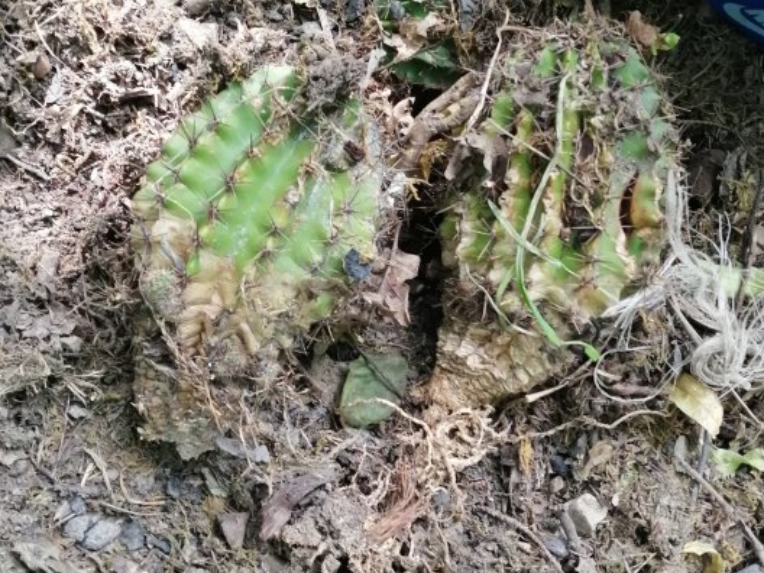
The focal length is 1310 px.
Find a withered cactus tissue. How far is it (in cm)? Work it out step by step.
Position in the image: (549, 210)
Opposite edges: (479, 404), (612, 28)
Span in the image = sqrt((612 - 479)^2 + (404 - 28)^2) = 399 px
Actual span: about 13.2 cm
Distance from the camera = focal length * actual span / span in the image = 1310 * 13.2 / 399 = 43.3 cm
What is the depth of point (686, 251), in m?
0.480
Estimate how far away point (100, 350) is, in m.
0.444
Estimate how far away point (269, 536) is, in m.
0.437
